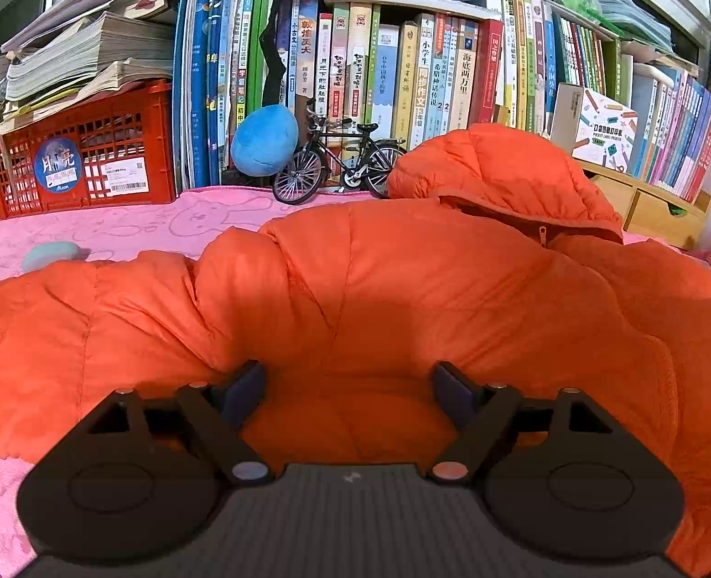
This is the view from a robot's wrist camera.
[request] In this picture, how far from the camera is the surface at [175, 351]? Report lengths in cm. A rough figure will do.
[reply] It's 12 cm away.
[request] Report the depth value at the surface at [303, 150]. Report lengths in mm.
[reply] It's 331 mm away.
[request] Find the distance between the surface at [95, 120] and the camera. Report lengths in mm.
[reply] 265 mm or so.
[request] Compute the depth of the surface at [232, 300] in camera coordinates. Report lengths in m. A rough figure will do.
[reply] It's 0.14 m away.
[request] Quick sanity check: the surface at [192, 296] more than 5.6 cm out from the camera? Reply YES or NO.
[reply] YES.
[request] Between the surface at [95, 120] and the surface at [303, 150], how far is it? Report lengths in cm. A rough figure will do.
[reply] I get 25 cm.
